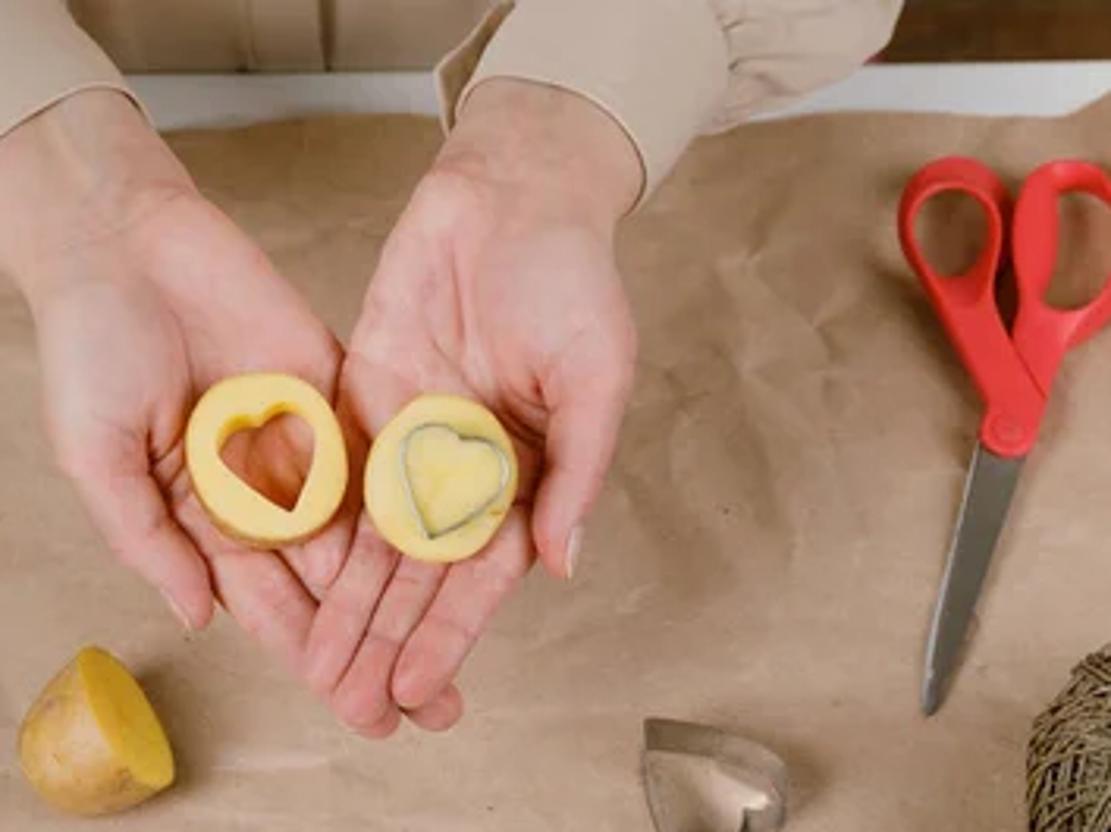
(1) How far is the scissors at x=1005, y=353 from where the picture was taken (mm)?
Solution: 1218mm
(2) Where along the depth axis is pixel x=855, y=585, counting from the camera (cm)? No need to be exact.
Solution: 120cm
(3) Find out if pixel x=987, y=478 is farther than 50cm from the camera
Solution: yes
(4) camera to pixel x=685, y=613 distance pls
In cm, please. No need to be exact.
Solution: 119cm
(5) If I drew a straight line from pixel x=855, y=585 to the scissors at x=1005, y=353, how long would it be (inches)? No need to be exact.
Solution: 5in
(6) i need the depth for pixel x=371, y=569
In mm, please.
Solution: 1118mm
